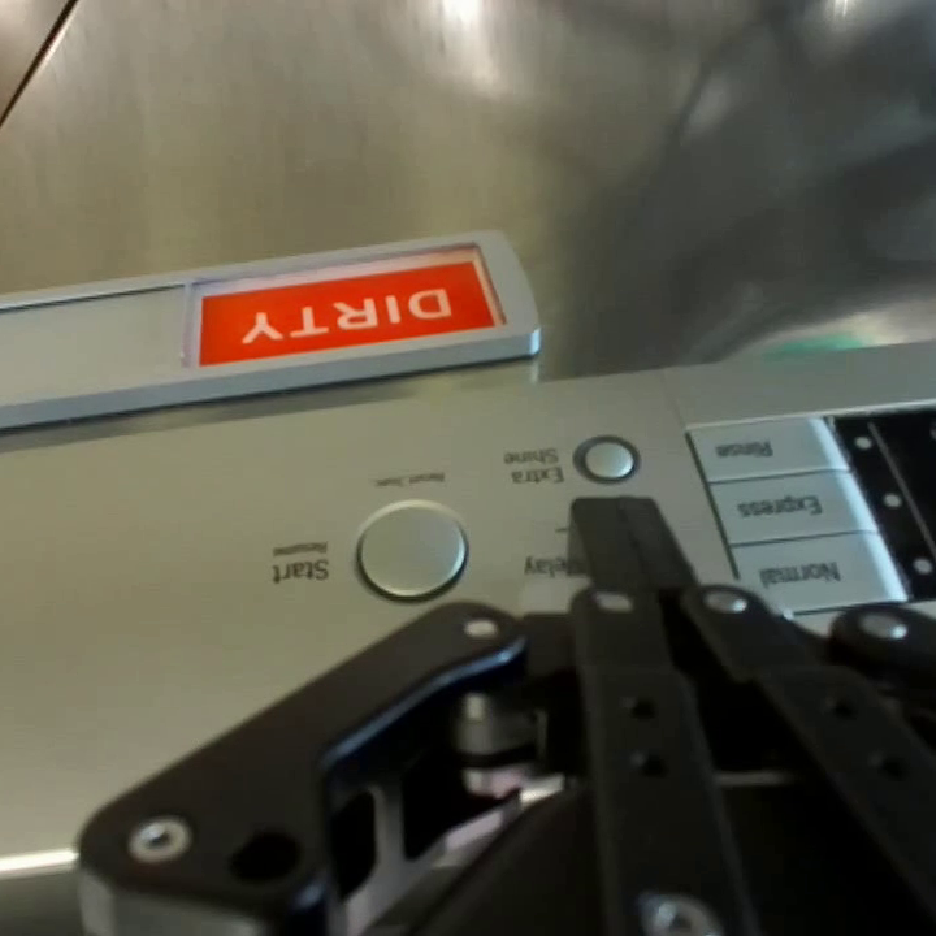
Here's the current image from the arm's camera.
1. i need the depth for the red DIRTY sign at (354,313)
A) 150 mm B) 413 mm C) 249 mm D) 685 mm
C)
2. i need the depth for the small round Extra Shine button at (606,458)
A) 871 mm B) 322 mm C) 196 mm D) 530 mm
C)
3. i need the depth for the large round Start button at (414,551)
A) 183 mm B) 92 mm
A)
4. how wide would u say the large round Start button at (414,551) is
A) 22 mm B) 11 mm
A)
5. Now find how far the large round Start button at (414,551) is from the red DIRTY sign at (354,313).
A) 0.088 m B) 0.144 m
A)
